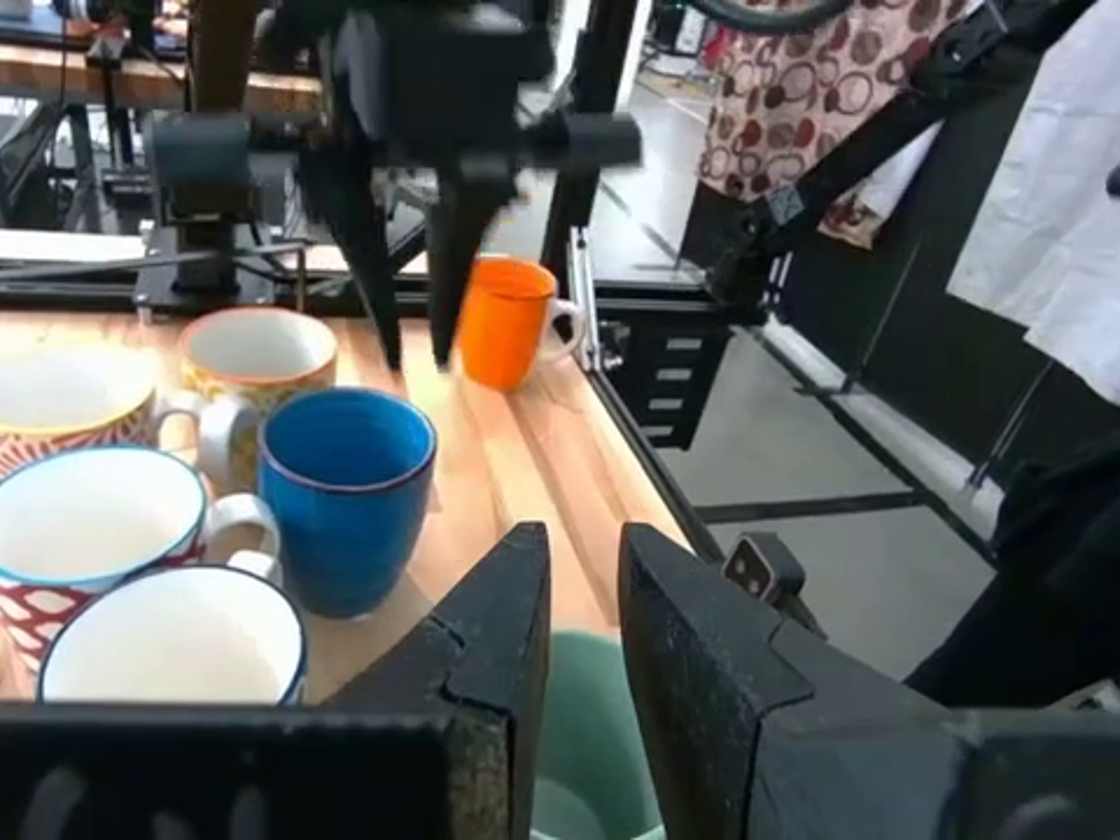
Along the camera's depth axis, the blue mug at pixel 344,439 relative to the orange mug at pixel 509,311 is closer.
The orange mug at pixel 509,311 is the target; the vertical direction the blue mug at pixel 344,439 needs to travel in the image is up.
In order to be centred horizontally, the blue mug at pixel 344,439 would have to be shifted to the right.
